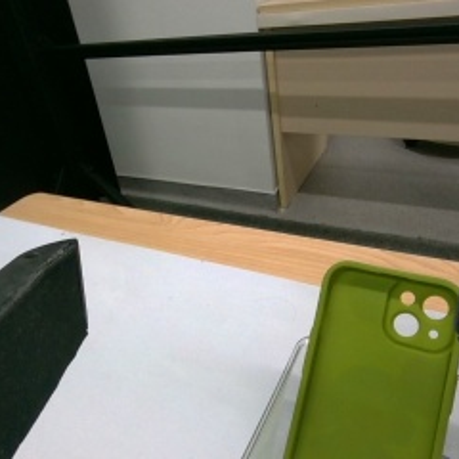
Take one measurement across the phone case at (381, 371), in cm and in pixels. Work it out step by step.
True size ≈ 7.5 cm
Edges: (306, 357), (454, 386)
Apparent size = √((454 − 306)² + (386 − 357)²) = 151 px
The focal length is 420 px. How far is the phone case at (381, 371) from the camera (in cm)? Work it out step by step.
Depth = focal length × true size ÷ apparent size = 420 × 7.5 ÷ 151 = 20.9 cm
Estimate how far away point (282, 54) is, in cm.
133.4
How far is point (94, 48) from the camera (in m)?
1.264
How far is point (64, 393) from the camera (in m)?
0.327
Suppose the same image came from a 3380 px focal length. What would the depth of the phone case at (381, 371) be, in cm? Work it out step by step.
Depth = focal length × true size ÷ apparent size = 3380 × 7.5 ÷ 151 = 167.9 cm
